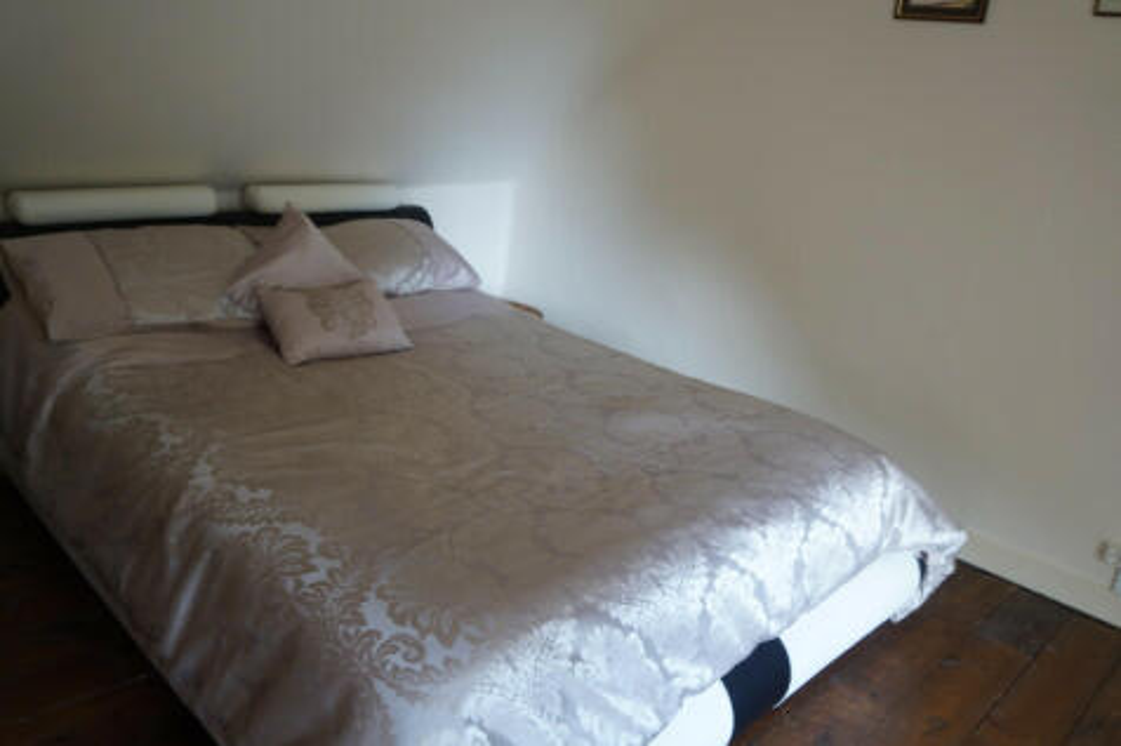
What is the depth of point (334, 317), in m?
2.35
